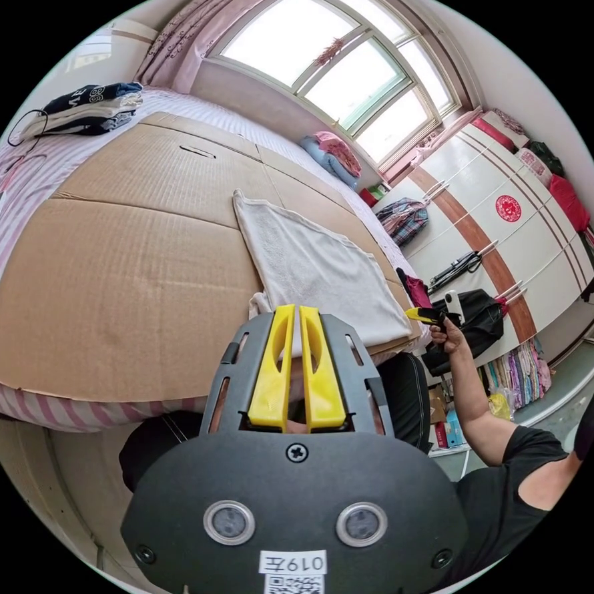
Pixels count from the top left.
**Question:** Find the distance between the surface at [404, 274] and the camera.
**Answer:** Maybe 55.3 in.

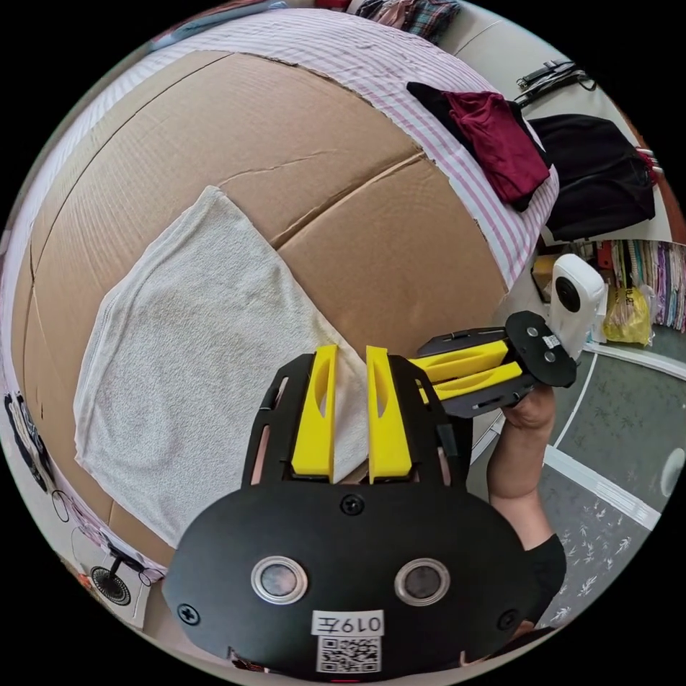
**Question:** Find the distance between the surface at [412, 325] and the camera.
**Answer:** Maybe 11.1 in.

